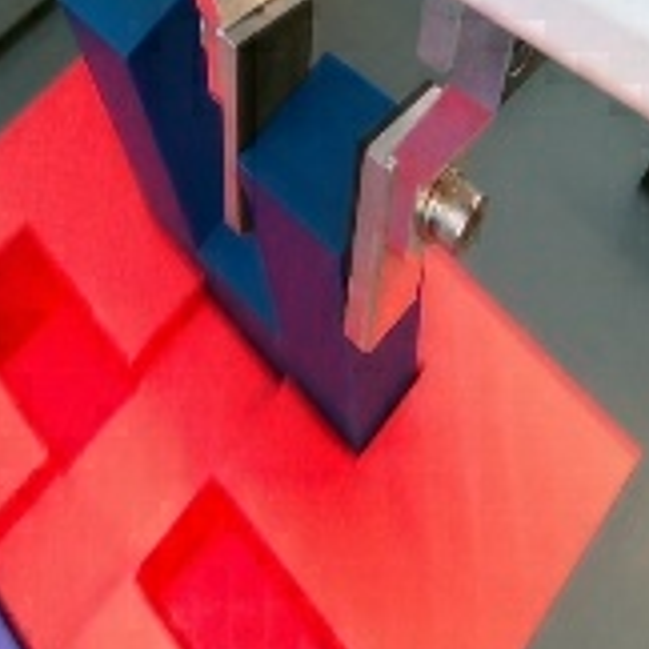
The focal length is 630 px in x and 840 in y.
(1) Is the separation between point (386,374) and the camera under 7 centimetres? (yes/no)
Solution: no
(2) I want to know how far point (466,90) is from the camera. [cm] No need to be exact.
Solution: around 11 centimetres
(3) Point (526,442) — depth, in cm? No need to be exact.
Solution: around 20 centimetres
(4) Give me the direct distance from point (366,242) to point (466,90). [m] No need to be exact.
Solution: around 0.03 metres
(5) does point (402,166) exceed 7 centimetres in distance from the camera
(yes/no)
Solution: yes
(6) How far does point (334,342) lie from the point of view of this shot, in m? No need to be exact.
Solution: around 0.16 metres
